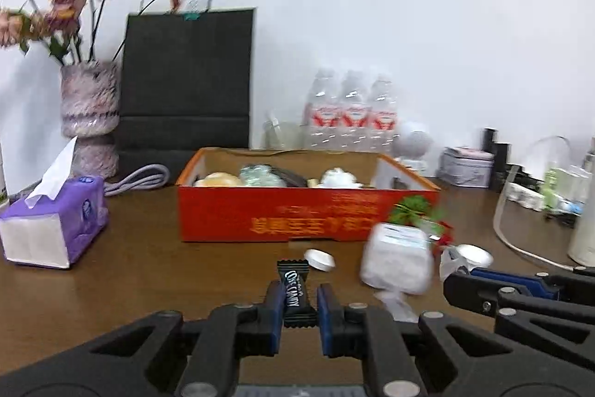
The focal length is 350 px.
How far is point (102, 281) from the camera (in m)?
0.30
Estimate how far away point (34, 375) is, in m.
0.05
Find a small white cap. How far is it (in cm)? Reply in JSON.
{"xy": [320, 259], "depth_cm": 36.1}
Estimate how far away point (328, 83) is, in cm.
67.5
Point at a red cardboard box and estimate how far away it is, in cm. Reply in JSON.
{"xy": [211, 213], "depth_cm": 38.8}
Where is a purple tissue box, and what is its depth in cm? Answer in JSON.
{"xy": [49, 234], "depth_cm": 29.1}
